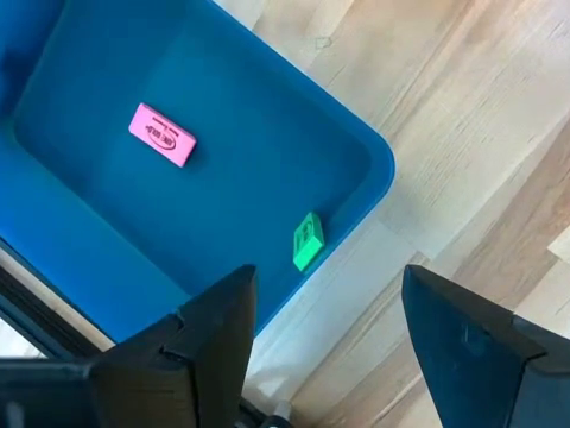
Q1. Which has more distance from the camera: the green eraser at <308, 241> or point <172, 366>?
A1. The green eraser at <308, 241>

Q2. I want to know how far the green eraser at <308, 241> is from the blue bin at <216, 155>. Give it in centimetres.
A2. 9.5 cm

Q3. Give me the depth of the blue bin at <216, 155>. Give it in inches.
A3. 10.4 in

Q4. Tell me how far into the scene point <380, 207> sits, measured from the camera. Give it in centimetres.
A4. 24.1 cm

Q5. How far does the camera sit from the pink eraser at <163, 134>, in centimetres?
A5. 26.0 cm

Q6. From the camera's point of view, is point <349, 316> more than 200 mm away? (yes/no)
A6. Yes

